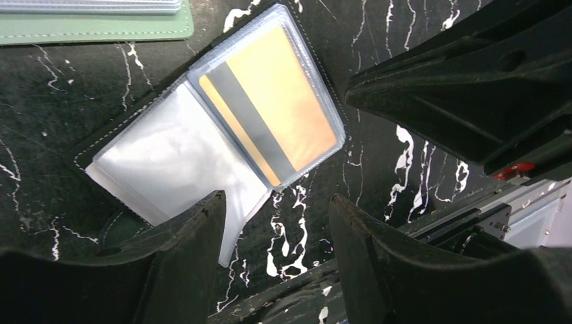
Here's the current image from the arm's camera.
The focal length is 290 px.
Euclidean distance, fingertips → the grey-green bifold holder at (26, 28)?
133 millimeters

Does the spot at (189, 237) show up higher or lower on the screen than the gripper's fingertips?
lower

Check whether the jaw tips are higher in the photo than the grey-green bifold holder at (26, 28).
no

